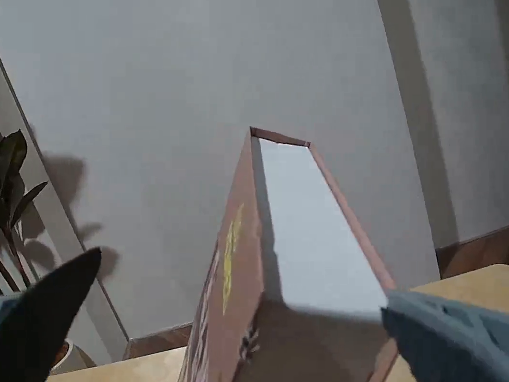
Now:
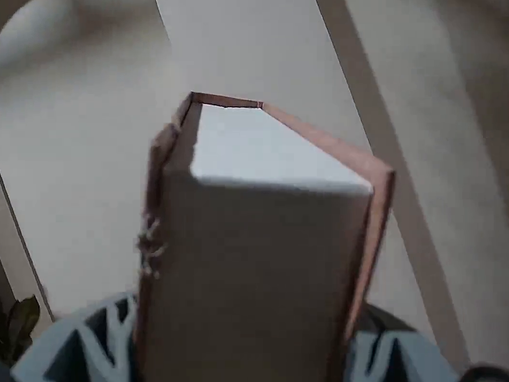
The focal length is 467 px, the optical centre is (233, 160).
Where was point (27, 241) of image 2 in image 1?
[13, 80]
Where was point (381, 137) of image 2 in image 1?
out of view
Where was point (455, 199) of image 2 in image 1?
[457, 48]
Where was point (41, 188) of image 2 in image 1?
[24, 24]
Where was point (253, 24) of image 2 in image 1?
out of view
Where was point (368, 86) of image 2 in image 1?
out of view
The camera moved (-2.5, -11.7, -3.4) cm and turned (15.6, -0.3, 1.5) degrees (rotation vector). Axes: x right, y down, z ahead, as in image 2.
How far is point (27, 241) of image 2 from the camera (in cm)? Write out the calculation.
Match in image 1: (13, 80)
Lens distortion: too large to triangulate
Depth ≈ 172.2 cm
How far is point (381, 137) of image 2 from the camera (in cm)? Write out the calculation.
Match in image 1: out of view, so can't triangulate
Depth ≈ 170.0 cm
